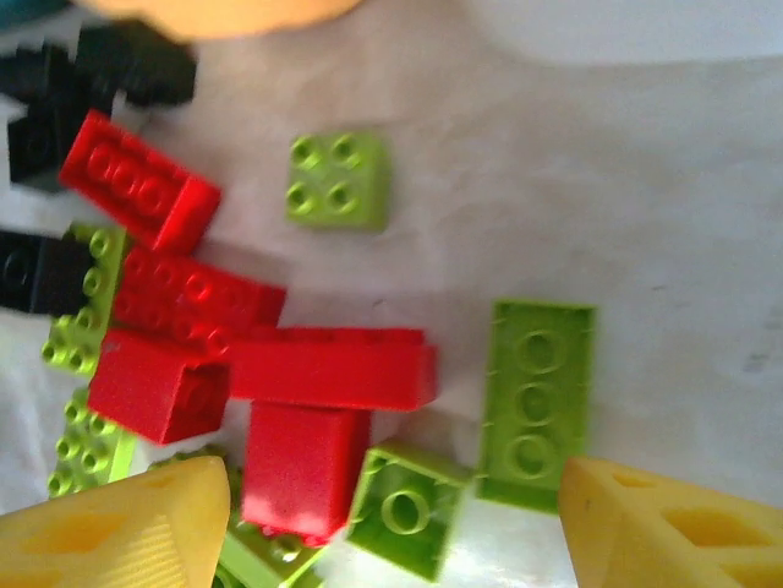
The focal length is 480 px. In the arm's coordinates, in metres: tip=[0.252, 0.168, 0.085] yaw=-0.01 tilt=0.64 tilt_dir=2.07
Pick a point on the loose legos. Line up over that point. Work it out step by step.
Loose legos: pixel (330, 368)
Spot straight below the gripper: (469, 423)
Error right in the picture ≈ -0.036 m
Error up in the picture ≈ 0.020 m
Picture right, in the arm's axes = (cos(yaw), sin(yaw)) = (cos(-0.01), sin(-0.01)) = (1.000, -0.010)
Picture up, in the arm's axes = (-sin(yaw), cos(yaw)) = (0.010, 1.000)
Move = error right × picture right + error up × picture up = -0.036 × (1.000, -0.010) + 0.020 × (0.010, 1.000) = (-0.036, 0.020) m
Goal = tip + move = (0.252, 0.168) + (-0.036, 0.020) = (0.216, 0.188) m
Length of the move = √((-0.036)² + 0.020²) = 0.041 m
Lined up before the move (within 0.02 m)? 0.041 ≥ 0.02, so no
